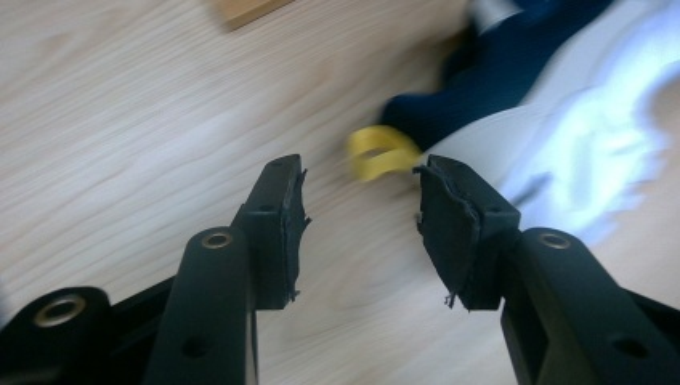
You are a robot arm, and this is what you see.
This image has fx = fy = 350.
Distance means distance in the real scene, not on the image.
- What distance separates the spot at (47, 164) from the spot at (300, 47)?
- 16.1 cm
- What's the depth to the spot at (47, 164)?
- 19.4 cm
- How long would a straight line from the spot at (619, 331) to the spot at (212, 74) be?
- 22.0 cm
- Depth of the spot at (568, 135) from the viewer?
- 13.6 cm
- The spot at (300, 47): more than 16 cm from the lens or not? Yes or no?
- yes
- Tell me how far into the scene the spot at (212, 74) sits, measured from the camera.
- 21.2 cm
- Range to the spot at (619, 331)?
- 5.3 cm
